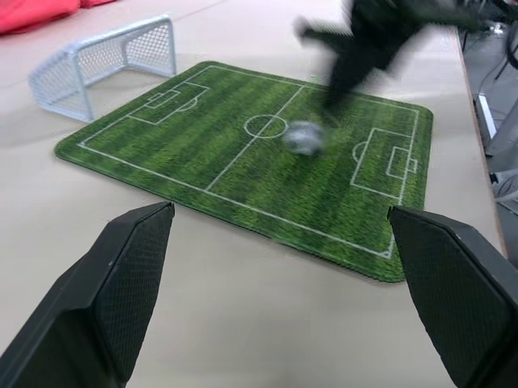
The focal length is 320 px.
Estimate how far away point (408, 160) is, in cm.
21.4
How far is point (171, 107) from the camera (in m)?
0.261
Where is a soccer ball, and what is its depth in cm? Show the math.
Location: (303, 137)
Edge pixels: (284, 134), (324, 141)
Size in the image = sqrt((324 - 284)^2 + (141 - 134)^2) = 41 px
Actual size: about 3.0 cm
Depth = focal length * actual size / size in the image = 320 * 3.0 / 41 = 23.4 cm
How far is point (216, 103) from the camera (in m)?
0.269
